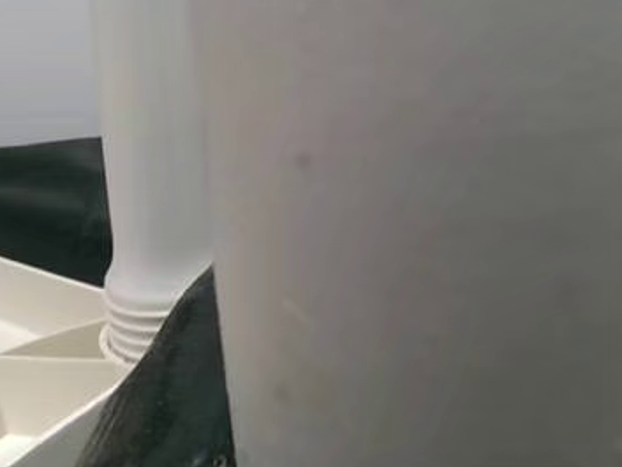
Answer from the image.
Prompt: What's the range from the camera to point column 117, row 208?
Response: Roughly 0.230 m

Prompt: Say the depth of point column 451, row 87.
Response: Roughly 0.046 m

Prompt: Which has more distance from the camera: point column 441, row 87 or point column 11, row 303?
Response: Point column 11, row 303

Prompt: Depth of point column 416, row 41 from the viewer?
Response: Roughly 0.045 m

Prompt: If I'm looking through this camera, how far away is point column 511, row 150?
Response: Roughly 0.047 m

